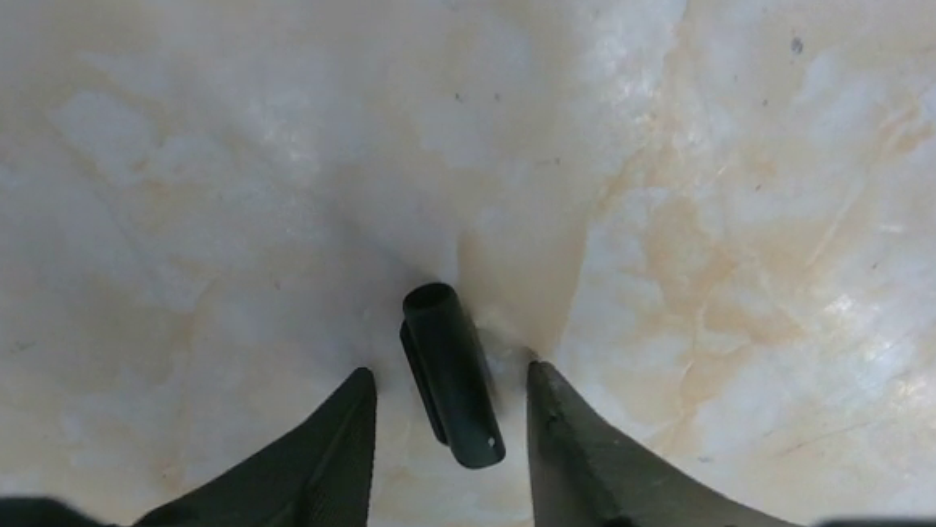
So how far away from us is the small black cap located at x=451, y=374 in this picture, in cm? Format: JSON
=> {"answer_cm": 13.7}
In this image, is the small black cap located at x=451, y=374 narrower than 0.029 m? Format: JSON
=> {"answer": true}
